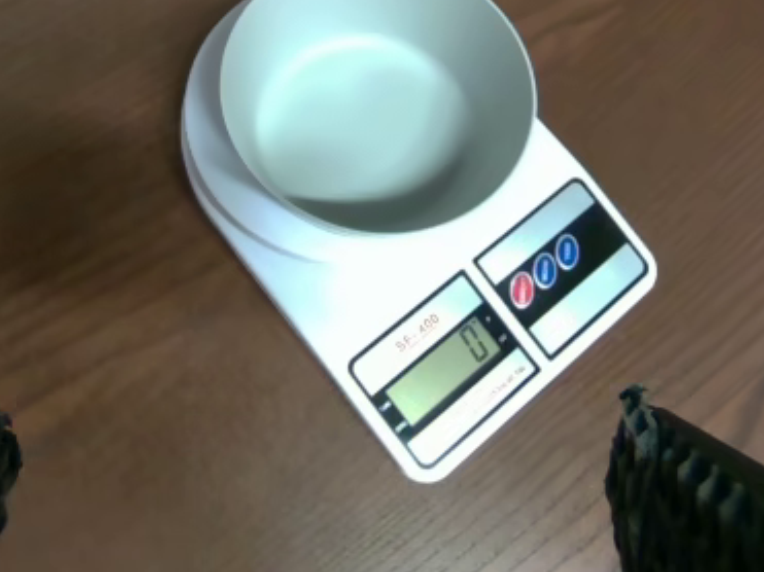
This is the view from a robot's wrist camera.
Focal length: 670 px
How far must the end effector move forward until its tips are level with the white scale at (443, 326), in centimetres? 16.6
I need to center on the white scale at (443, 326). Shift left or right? right
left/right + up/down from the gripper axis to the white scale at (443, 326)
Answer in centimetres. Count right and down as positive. [5.5, 10.2]
